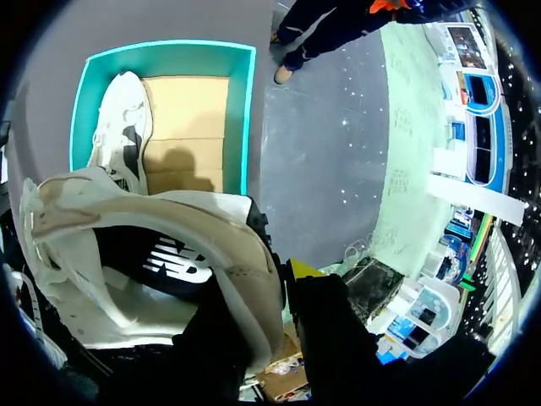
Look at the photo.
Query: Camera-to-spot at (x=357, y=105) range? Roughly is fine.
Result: 1.5 m
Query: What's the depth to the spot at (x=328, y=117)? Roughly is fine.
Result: 1.4 m
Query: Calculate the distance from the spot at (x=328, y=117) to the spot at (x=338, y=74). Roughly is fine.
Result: 0.5 m
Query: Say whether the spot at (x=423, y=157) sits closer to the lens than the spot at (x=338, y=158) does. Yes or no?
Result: no
